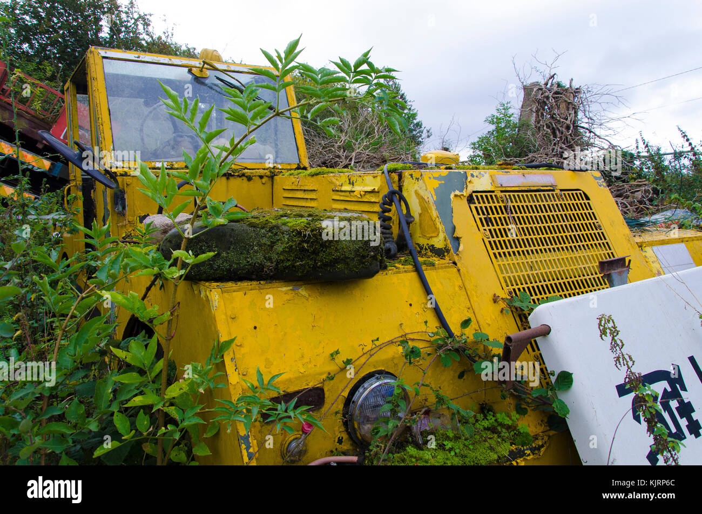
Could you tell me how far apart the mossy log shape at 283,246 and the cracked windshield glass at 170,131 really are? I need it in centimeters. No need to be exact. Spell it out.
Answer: One hundred forty-one centimetres
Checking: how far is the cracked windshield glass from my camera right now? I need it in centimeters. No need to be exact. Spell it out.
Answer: Two hundred fifty-seven centimetres
